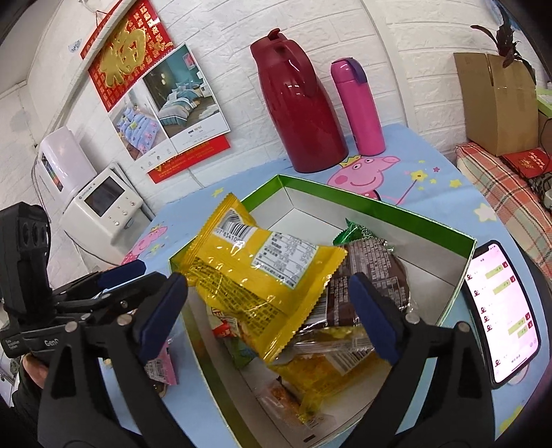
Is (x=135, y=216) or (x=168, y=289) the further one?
(x=135, y=216)

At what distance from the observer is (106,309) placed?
9.0 centimetres

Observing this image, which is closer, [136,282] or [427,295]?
[136,282]

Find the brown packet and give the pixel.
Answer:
[369, 276]

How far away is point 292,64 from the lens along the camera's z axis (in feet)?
1.05

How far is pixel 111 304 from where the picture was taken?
0.316 ft

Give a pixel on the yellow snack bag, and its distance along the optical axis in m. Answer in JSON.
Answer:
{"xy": [255, 276], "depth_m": 0.128}

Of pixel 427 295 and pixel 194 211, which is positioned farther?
pixel 194 211

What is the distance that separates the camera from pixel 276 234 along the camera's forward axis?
0.468 ft

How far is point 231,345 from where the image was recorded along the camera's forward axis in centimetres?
18.9

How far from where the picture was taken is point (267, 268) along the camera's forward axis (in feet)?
0.42

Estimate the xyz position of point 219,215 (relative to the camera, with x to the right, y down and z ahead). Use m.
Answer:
(-0.038, -0.001, 0.169)

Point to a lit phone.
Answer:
(500, 310)

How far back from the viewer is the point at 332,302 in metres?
0.13

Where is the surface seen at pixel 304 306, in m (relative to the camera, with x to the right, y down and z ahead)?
(0.023, 0.056, 0.123)

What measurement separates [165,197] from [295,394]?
780 mm

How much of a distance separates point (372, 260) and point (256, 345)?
0.326 ft

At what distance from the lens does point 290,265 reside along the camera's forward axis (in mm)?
130

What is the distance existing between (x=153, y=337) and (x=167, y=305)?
0.058ft

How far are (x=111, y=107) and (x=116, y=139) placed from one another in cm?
13.1
